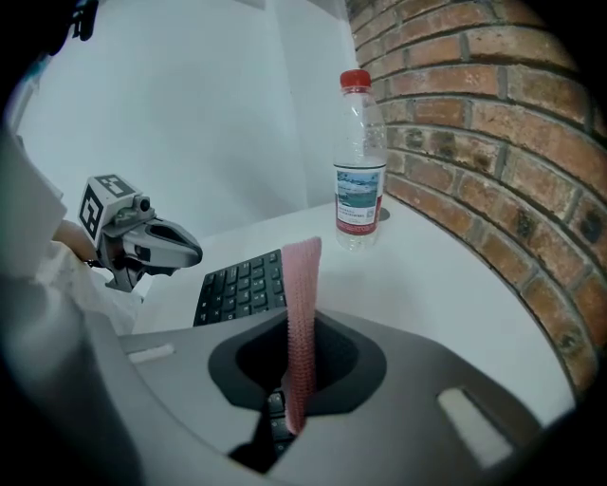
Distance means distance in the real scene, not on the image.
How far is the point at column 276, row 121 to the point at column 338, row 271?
40.7 centimetres
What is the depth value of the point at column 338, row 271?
19.4 centimetres
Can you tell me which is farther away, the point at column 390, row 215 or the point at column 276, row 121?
The point at column 276, row 121
